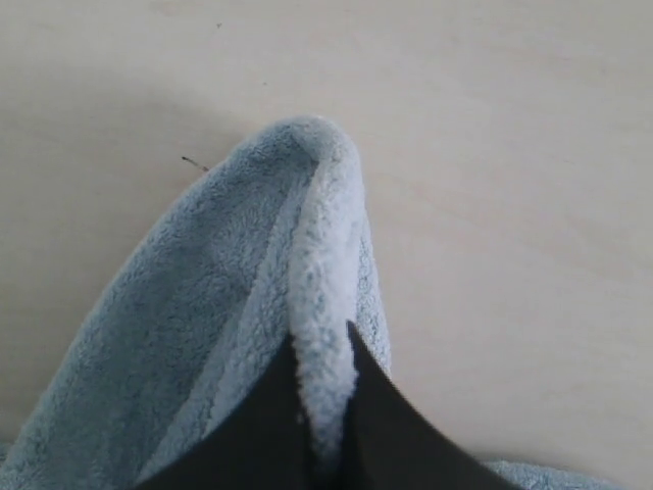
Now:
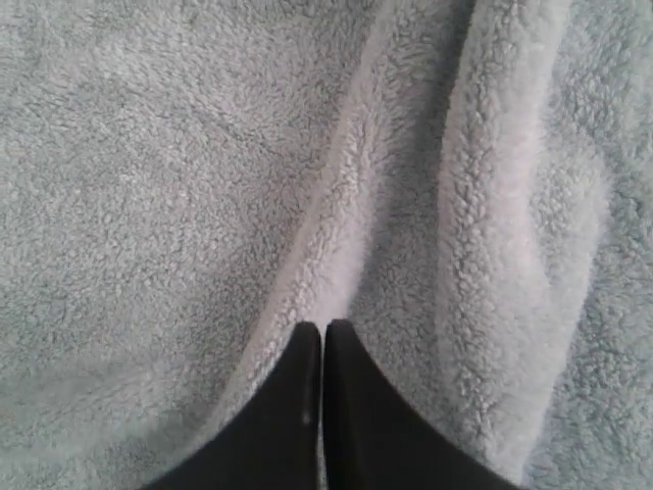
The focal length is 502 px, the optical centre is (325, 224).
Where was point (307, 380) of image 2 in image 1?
on the gripper
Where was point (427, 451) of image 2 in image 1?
on the gripper
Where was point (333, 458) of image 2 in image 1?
on the gripper
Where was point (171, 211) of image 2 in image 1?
out of view
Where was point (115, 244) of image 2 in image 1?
out of view
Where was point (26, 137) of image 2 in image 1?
out of view
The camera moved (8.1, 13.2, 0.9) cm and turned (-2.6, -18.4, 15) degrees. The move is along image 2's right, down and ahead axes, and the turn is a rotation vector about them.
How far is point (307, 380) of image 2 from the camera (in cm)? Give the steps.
Same point in image 1: it moves with the camera, so can't triangulate
Estimated depth ≈ 8.9 cm
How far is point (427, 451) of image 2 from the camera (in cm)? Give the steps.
Same point in image 1: it moves with the camera, so can't triangulate
Estimated depth ≈ 6.8 cm
